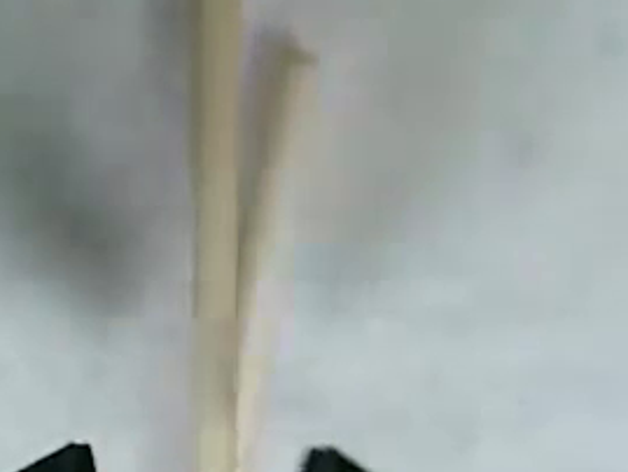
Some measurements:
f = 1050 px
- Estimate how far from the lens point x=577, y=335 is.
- 16 cm
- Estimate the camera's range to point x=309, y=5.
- 13 cm
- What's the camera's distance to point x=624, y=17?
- 15 cm
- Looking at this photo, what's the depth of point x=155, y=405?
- 14 cm
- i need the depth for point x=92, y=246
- 14 cm
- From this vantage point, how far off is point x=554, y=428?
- 16 cm
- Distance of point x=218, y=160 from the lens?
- 14 cm
